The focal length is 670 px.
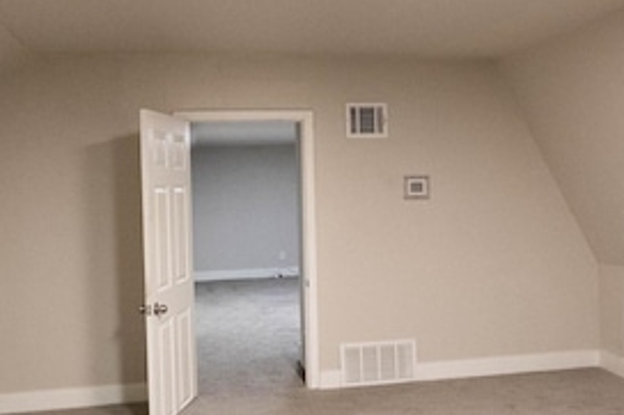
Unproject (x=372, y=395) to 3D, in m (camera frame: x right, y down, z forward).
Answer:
(0.43, 1.31, 4.69)

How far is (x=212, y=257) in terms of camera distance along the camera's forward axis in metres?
11.0

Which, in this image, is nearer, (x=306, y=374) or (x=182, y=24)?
(x=182, y=24)

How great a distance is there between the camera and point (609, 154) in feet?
14.2

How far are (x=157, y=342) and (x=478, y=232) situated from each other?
8.17 feet

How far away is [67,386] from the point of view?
4613 millimetres

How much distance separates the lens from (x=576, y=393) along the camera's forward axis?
4566 millimetres

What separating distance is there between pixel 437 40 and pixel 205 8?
62.5 inches

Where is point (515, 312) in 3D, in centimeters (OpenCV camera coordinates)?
(155, 81, 512)

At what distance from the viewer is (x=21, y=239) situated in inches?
178

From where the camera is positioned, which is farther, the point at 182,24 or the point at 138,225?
the point at 138,225

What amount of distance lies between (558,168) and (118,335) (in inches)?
134

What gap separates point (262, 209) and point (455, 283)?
20.8ft

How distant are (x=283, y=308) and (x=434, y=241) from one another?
3561 mm

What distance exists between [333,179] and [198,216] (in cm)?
634

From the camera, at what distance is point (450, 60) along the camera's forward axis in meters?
5.01

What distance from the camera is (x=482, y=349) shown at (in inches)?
200

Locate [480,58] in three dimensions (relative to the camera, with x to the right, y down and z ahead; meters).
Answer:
(1.26, -1.11, 4.99)

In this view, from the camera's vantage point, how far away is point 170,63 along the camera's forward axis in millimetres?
4701

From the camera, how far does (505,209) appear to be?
5098 millimetres
